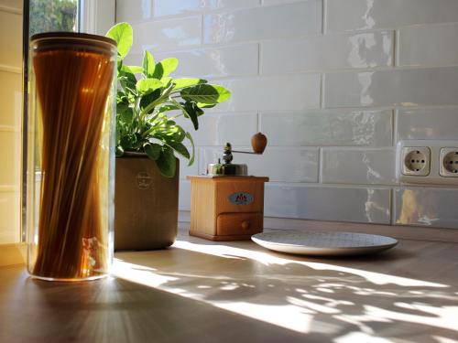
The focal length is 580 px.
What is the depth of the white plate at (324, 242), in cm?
100.7
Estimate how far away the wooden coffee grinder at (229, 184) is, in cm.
116.3
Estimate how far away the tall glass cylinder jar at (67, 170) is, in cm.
71.4
